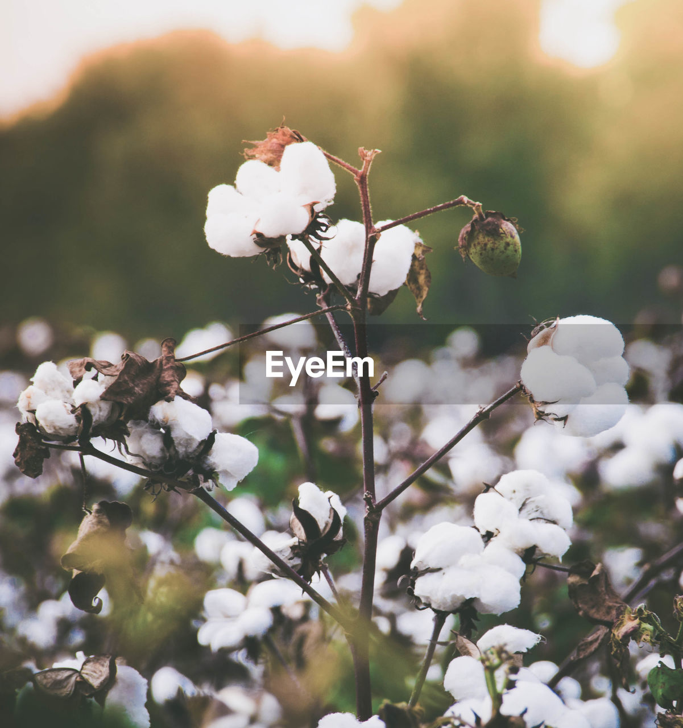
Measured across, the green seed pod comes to 3.6 cm.
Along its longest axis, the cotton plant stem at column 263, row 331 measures 10.1 cm.
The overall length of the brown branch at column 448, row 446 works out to 11.2 cm.
